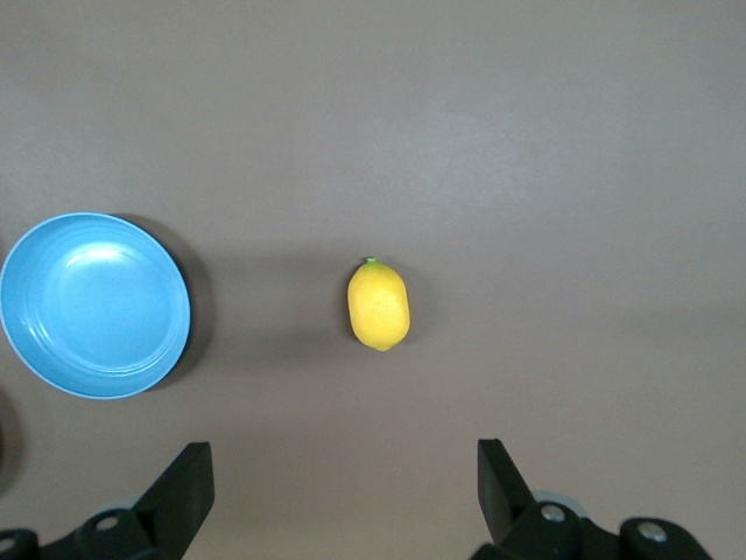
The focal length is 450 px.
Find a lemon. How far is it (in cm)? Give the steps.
Position in the image: (377, 291)
Edges: (371, 258), (384, 350)
Apparent span = sqrt((384 - 371)^2 + (350 - 258)^2) = 93 px
Actual span ≈ 9.5 cm
Distance = focal length * actual span / apparent span = 450 * 9.5 / 93 = 46.0 cm
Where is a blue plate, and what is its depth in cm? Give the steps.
Position in the image: (94, 298)
Edges: (94, 214), (94, 398)
Apparent span = 398 - 214 = 184 px
Actual span ≈ 19.8 cm
Distance = focal length * actual span / apparent span = 450 * 19.8 / 184 = 48.4 cm
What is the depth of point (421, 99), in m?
0.45
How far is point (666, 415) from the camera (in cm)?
50.2
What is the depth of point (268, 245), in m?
0.48
